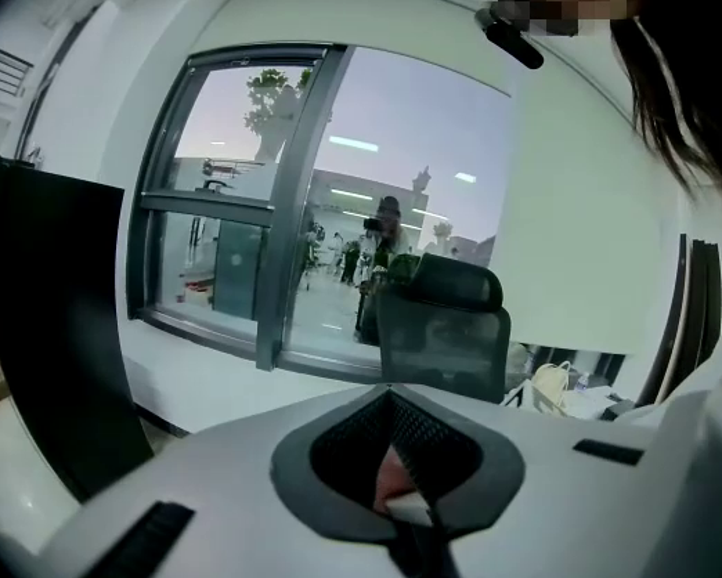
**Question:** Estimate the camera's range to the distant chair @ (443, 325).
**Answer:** Roughly 66.3cm from the viewpoint.

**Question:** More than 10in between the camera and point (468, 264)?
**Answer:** yes

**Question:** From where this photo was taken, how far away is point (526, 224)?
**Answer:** Close to 72.8cm.

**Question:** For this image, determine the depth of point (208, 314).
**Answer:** Looks like 105.5cm.

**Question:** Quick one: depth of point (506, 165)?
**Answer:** 71.0cm, roughly.

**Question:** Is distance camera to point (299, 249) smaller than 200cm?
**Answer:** yes

